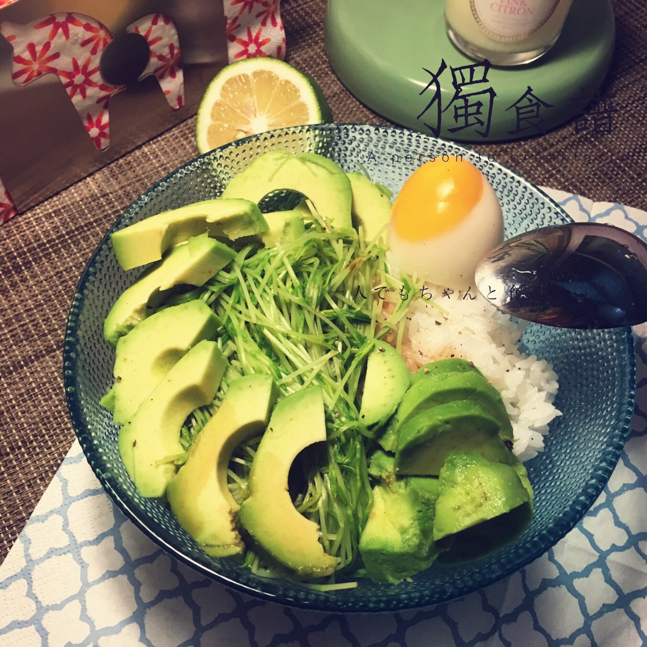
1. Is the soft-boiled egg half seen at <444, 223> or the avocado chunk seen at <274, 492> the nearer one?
The avocado chunk.
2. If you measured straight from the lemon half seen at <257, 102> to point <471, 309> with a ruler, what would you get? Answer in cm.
14.6 cm.
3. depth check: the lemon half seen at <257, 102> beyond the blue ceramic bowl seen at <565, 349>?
Yep.
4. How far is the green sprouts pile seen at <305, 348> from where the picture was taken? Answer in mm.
352 mm.
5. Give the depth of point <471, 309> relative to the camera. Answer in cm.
37.6 cm.
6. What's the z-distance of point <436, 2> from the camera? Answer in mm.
485 mm.
